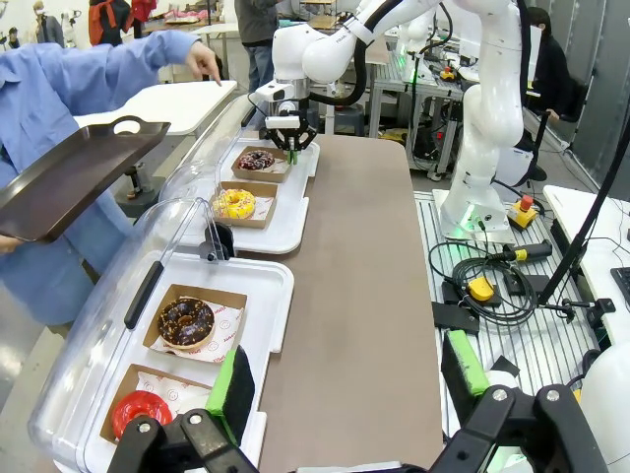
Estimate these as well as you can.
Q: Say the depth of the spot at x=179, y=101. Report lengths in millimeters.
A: About 1358 millimeters.
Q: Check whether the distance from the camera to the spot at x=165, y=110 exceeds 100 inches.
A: No
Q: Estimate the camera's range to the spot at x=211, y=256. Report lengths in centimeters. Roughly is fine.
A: About 63 centimeters.
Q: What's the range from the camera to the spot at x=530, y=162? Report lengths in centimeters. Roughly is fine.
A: It's about 201 centimeters away.
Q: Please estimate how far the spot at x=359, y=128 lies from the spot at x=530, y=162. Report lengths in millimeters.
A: About 1231 millimeters apart.
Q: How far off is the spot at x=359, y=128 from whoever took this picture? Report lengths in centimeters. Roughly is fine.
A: Its depth is about 251 centimeters.
